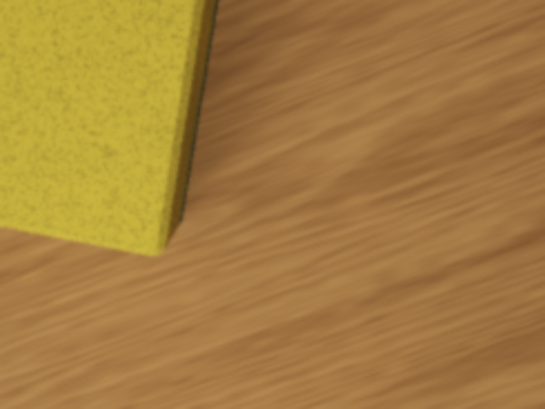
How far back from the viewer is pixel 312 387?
243mm

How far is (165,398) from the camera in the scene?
247mm

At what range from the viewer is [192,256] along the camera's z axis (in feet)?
0.768

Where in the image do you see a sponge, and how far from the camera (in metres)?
(63, 27), 0.187 metres

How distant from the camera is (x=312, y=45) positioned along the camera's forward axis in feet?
0.713

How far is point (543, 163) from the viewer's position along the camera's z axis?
0.222 m

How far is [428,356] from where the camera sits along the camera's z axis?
239 mm

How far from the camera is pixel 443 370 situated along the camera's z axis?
240mm

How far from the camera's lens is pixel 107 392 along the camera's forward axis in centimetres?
24.7
